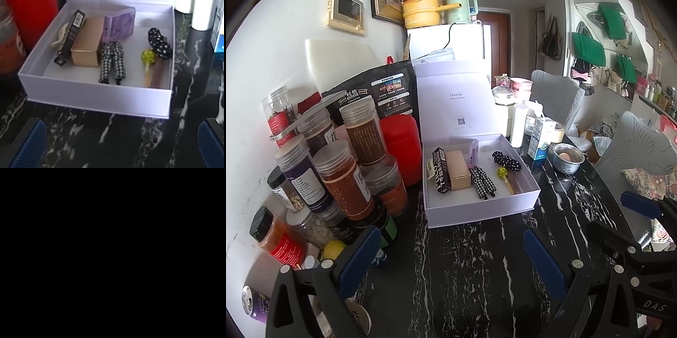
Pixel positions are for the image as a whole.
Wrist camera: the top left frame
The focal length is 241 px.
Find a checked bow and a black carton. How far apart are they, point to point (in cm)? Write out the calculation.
Checked bow: at (112, 62), depth ≈ 40.7 cm
Black carton: at (71, 38), depth ≈ 41.4 cm
Gap across the image ≈ 8.3 cm
Depth gap = 41.4 - 40.7 = 0.7 cm
Distance = √(gap across the image² + depth gap²) = √(8.3² + 0.7²) = 8.3 cm
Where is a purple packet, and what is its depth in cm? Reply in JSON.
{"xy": [122, 25], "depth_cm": 43.1}
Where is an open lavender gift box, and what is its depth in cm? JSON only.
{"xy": [96, 97], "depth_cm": 32.9}
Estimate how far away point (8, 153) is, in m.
0.08
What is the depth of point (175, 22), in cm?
51.8
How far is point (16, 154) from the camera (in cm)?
8.4
